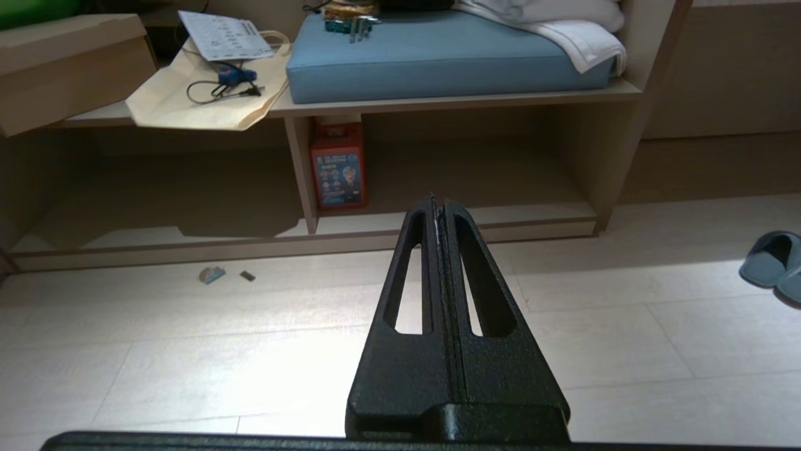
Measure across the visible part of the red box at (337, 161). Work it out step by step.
Physical size ~ 22.8 cm
Opposite edges: (335, 125), (340, 208)
Apparent size = sqrt((340 - 335)**2 + (208 - 125)**2) = 83 px
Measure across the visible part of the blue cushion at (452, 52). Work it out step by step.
Physical size ~ 56.9 cm
Opposite edges: (290, 60), (559, 47)
Apparent size = sqrt((559 - 290)**2 + (60 - 47)**2) = 269 px
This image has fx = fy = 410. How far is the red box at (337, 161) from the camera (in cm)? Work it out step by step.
Distance from the camera = focal length * physical size / apparent size = 410 * 22.8 / 83 = 112.6 cm
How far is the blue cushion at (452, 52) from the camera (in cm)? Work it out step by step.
Distance from the camera = focal length * physical size / apparent size = 410 * 56.9 / 269 = 86.7 cm
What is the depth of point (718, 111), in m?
1.516
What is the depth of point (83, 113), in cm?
84.7
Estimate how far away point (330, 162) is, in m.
1.065
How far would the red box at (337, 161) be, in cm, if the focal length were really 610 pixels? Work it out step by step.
Distance from the camera = focal length * physical size / apparent size = 610 * 22.8 / 83 = 167.6 cm
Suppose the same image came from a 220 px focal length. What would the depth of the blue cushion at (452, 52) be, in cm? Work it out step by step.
Distance from the camera = focal length * physical size / apparent size = 220 * 56.9 / 269 = 46.5 cm
